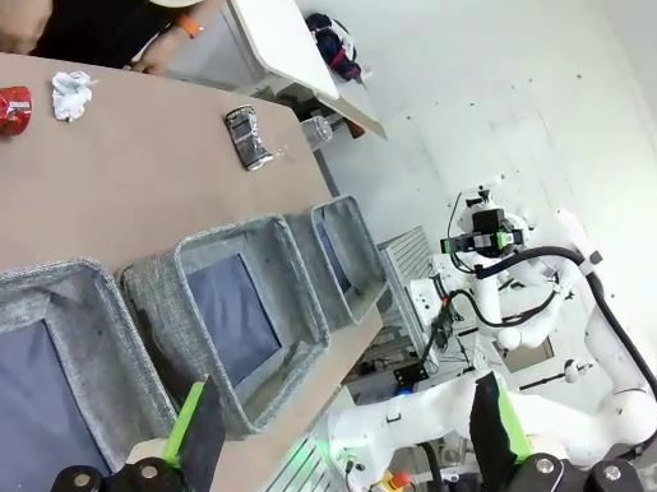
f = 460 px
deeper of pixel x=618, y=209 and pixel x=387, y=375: pixel x=618, y=209
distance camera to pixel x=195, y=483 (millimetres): 103
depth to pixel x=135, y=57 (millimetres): 731
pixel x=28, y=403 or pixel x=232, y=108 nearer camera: pixel x=28, y=403
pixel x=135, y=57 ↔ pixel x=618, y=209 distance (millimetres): 3479
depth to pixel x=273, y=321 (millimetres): 694
